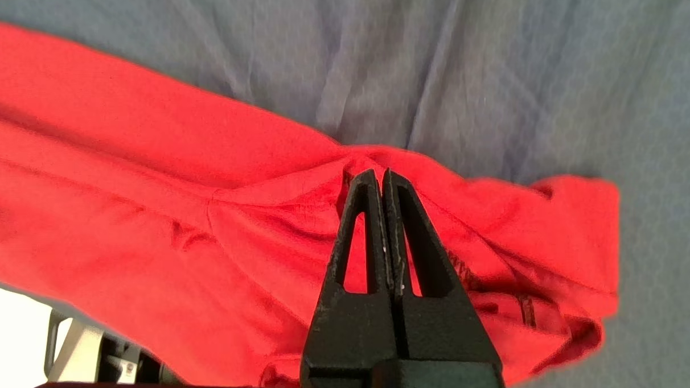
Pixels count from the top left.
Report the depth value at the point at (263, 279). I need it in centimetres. 18.5 centimetres
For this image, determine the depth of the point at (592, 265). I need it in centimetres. 15.7 centimetres
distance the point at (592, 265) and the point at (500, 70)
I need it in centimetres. 10.3 centimetres
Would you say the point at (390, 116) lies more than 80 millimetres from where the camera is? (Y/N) Y
